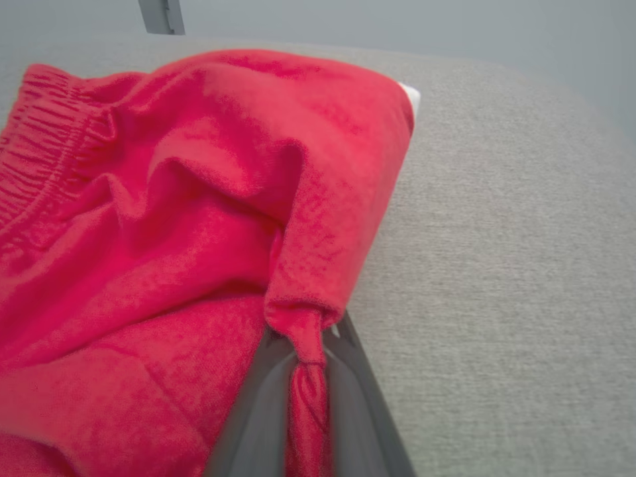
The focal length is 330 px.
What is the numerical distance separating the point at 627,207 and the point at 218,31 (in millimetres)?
601

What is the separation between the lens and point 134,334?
99mm

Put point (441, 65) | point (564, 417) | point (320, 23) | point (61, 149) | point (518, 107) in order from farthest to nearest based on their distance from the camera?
point (320, 23) > point (441, 65) > point (518, 107) > point (61, 149) > point (564, 417)

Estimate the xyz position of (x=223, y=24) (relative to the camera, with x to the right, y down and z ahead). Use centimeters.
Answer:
(-15.6, -35.1, 55.2)

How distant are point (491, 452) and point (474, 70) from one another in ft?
0.922

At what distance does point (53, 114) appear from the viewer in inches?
5.19

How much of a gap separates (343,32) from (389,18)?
7.5 cm

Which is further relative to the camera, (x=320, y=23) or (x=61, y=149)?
(x=320, y=23)

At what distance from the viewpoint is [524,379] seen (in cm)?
11.0

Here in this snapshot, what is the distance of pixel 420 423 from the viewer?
0.098 meters

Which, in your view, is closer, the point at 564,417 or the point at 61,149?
the point at 564,417

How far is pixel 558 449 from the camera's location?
9.8 centimetres

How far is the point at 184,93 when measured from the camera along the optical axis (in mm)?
122

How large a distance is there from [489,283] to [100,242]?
15.2cm

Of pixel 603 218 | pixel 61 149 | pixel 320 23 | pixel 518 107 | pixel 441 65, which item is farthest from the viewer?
pixel 320 23

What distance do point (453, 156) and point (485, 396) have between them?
0.420 ft

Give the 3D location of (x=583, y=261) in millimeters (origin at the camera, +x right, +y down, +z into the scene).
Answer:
(118, 10, 147)

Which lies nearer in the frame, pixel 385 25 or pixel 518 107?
pixel 518 107

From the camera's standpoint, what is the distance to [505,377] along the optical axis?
11.0 centimetres

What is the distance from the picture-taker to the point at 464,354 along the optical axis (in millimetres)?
113

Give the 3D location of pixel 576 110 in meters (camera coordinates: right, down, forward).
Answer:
(0.189, -0.094, 0.250)

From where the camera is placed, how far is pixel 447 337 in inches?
4.59

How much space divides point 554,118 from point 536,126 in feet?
0.087
